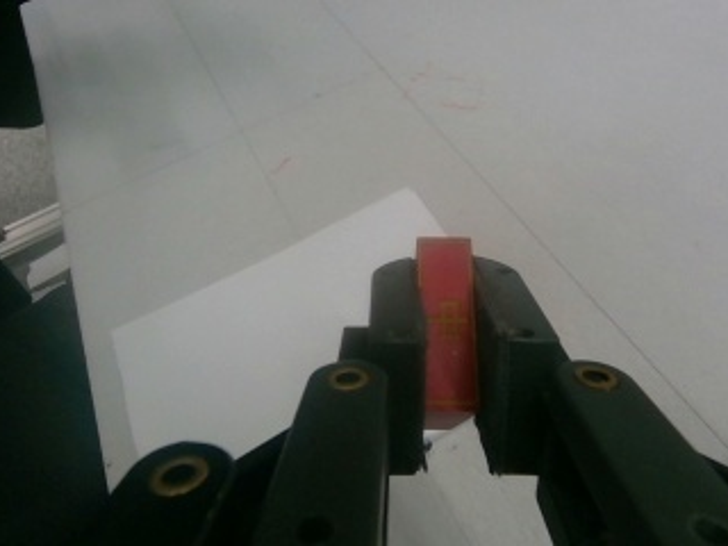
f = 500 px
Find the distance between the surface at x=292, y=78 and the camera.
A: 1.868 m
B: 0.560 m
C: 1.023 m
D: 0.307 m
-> D
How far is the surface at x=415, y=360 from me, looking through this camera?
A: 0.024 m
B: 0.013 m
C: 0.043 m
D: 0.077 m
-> D
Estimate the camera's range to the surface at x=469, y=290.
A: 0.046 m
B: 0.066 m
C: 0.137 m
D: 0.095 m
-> D
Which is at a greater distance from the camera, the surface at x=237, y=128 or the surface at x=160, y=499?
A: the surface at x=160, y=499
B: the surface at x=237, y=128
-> B
